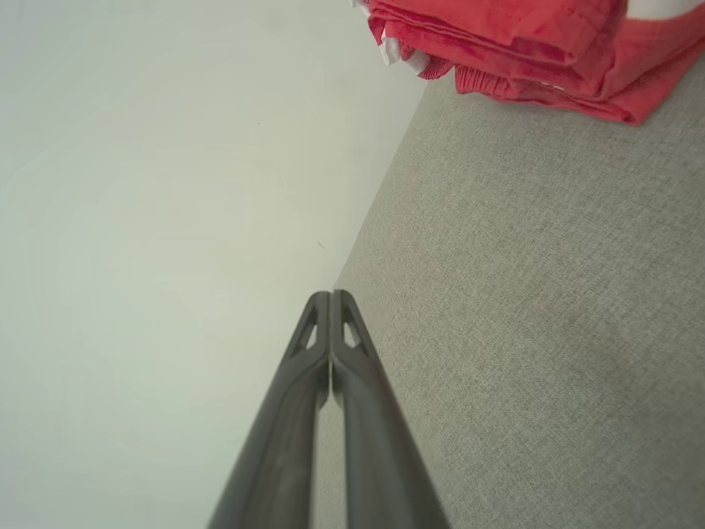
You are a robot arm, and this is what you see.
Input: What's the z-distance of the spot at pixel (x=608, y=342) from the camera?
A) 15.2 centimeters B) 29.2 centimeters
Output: A)
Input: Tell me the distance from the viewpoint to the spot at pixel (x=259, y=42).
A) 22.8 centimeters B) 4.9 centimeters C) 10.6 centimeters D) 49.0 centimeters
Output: D)
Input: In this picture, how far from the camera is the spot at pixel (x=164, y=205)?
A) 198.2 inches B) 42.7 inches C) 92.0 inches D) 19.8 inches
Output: D)
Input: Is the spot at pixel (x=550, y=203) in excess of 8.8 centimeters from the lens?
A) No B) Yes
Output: B)
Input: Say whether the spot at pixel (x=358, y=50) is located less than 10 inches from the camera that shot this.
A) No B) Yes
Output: A)
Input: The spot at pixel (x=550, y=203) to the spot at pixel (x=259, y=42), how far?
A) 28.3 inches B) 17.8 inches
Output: B)
